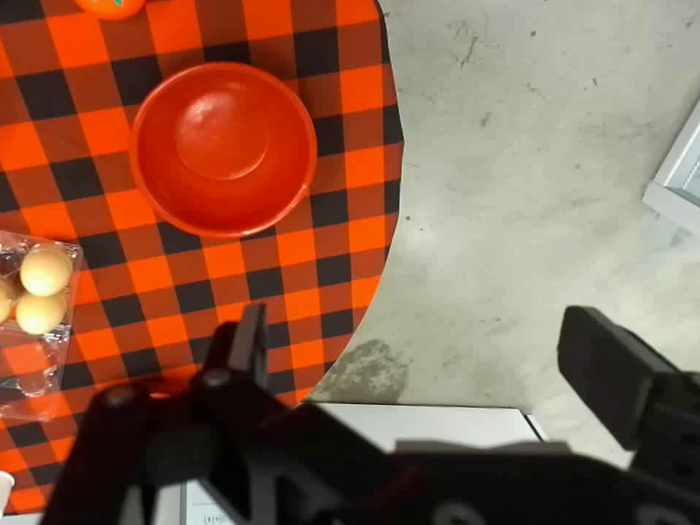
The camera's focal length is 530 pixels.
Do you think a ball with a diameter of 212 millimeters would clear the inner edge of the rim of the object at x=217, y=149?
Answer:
No.
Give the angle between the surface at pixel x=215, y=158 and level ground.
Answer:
Roughly 2 deg.
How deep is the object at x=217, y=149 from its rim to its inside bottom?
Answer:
Roughly 53 millimeters.
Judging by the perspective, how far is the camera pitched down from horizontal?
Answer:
Roughly 56 deg.
